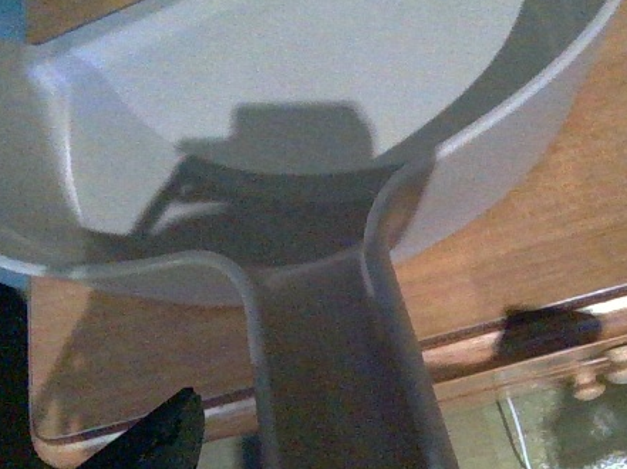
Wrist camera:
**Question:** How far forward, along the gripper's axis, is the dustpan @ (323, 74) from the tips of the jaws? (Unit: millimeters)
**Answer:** 140 millimeters.

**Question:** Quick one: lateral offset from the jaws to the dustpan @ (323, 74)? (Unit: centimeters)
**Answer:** Left by 3 centimeters.

